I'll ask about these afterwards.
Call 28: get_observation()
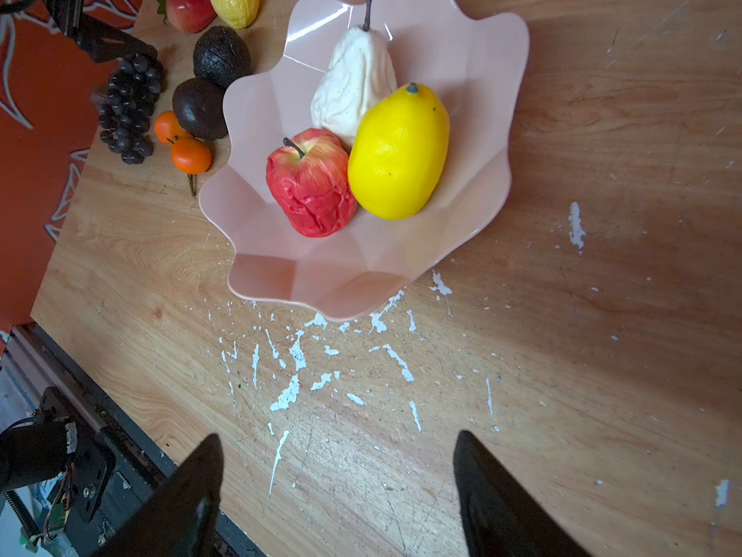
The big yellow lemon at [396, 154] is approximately 5.5 cm in width.
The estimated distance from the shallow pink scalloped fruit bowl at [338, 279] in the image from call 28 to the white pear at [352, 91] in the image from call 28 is 12.2 cm.
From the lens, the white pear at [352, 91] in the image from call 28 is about 21.4 cm away.
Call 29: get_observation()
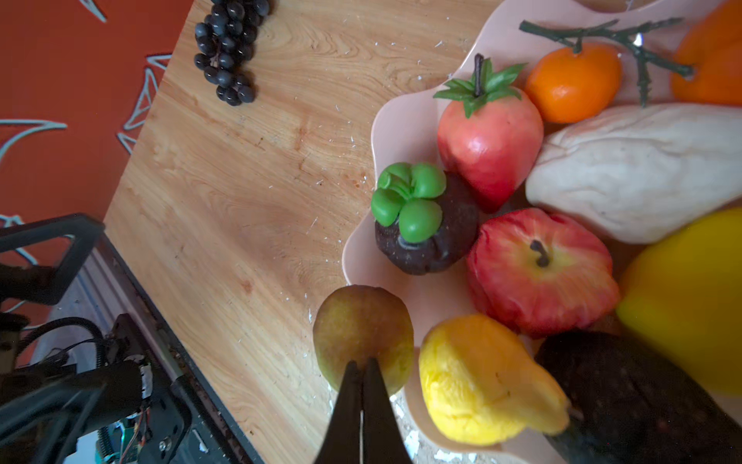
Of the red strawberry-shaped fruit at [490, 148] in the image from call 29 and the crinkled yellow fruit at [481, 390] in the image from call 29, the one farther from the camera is the red strawberry-shaped fruit.
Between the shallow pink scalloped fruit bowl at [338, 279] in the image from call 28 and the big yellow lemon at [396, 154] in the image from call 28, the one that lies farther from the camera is the shallow pink scalloped fruit bowl.
